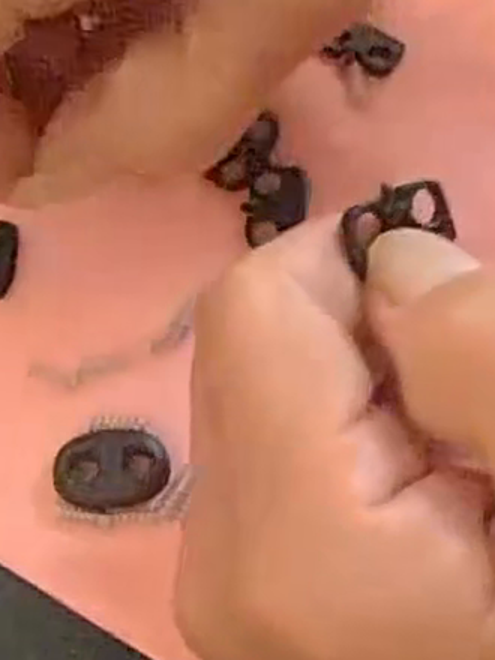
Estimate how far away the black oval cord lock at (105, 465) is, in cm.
19.8
